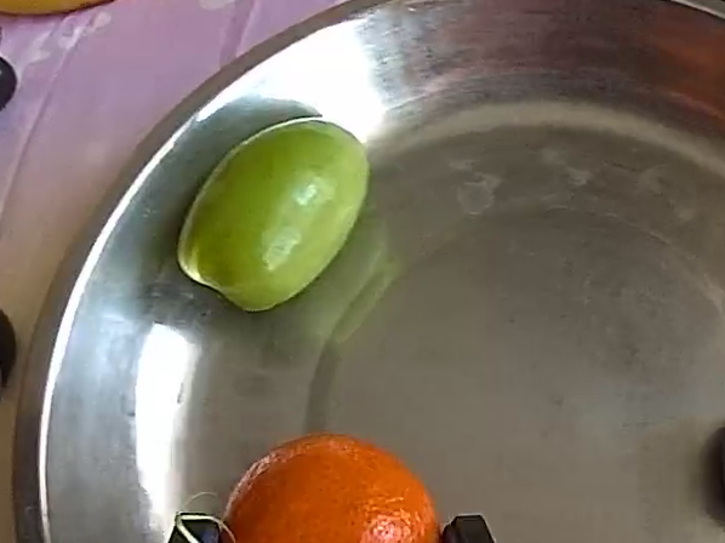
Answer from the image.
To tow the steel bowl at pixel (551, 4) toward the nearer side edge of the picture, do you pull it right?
Yes
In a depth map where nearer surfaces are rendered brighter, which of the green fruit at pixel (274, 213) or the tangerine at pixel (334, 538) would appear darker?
The green fruit
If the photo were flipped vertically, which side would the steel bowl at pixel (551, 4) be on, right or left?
Right
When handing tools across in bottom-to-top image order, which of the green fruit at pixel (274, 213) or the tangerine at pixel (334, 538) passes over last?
The green fruit
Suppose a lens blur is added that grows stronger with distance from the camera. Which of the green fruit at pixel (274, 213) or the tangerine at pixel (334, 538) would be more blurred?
The green fruit
